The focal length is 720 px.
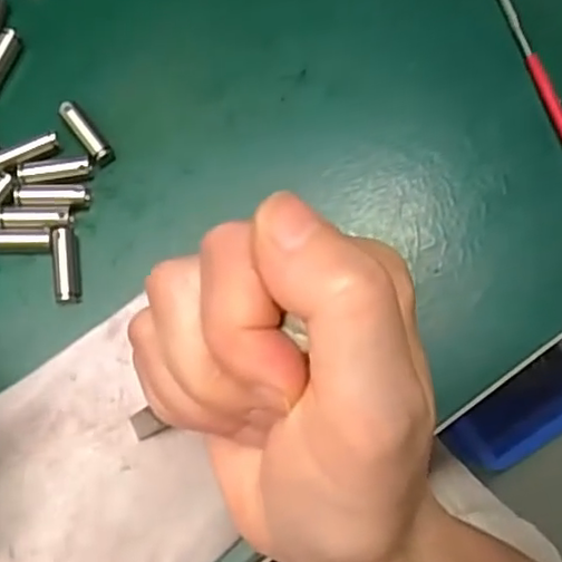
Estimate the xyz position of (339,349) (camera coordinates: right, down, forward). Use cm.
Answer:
(1.1, 1.3, 13.4)

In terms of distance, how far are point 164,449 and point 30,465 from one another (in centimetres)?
4.4

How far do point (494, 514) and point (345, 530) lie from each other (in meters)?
0.327

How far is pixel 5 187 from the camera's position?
243mm

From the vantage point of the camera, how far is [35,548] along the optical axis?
0.221 meters

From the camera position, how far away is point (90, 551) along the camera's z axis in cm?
21.6

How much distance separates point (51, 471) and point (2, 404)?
2.7cm

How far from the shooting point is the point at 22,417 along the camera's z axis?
0.229 m

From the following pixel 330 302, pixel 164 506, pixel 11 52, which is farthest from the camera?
pixel 11 52

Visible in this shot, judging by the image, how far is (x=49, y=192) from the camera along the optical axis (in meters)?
0.242

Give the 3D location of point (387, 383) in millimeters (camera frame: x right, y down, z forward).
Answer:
(20, 19, 136)

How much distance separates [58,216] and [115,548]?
109 millimetres

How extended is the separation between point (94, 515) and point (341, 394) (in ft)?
0.399

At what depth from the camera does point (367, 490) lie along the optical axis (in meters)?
0.142

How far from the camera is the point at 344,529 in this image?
5.80 inches

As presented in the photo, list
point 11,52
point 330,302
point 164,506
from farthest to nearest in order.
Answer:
point 11,52 > point 164,506 > point 330,302

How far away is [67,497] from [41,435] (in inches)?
0.85

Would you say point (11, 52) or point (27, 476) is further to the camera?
point (11, 52)

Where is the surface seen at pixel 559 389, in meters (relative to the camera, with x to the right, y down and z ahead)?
(0.365, 0.143, 0.957)

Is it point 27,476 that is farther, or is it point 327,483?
point 27,476

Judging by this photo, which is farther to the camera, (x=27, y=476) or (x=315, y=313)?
(x=27, y=476)

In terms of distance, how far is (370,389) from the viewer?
13.5cm

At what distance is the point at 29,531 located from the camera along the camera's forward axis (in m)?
0.223
